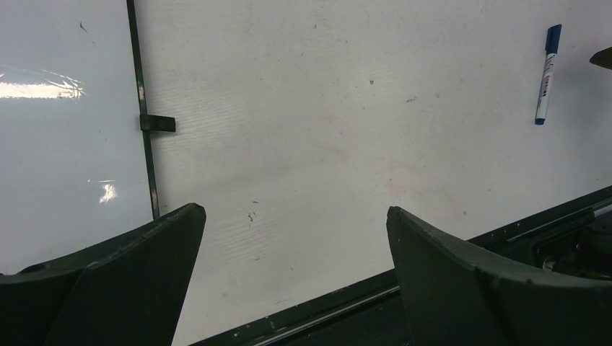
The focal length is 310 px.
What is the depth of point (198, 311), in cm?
30.6
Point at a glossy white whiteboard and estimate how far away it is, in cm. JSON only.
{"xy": [75, 200], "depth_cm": 26.7}
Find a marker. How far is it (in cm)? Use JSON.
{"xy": [553, 35], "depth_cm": 43.6}
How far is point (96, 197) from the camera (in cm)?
27.2
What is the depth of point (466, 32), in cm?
39.2
